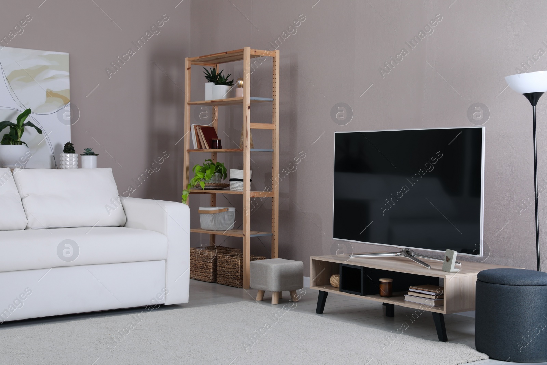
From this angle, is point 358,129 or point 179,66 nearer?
point 358,129

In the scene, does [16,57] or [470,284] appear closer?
[470,284]

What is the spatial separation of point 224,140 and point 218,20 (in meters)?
1.11

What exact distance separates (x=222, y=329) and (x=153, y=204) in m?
1.06

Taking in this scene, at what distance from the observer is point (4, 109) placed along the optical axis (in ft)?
14.9

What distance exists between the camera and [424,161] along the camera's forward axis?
310cm

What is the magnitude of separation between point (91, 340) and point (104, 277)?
1.95 feet

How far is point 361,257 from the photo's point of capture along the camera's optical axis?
334 cm

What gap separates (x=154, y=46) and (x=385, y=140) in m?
2.95

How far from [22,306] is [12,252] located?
29 centimetres

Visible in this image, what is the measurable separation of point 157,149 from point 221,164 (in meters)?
0.95

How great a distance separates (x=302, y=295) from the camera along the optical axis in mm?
4070

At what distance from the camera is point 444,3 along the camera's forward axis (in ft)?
11.4

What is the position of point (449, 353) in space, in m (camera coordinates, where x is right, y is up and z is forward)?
(0.79, -0.76, 2.58)

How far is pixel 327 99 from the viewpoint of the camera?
14.0 ft

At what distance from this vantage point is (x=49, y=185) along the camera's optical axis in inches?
149

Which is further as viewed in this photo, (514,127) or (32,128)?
(32,128)

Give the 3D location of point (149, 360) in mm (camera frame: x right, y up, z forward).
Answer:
(-534, -762, 2486)

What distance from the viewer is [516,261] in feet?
10.2

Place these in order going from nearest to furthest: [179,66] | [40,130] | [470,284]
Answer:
1. [470,284]
2. [40,130]
3. [179,66]

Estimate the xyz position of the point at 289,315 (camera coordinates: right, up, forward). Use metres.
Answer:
(0.09, -0.77, 3.34)

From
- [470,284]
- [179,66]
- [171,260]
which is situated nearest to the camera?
[470,284]

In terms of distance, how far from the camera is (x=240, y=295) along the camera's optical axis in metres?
4.05
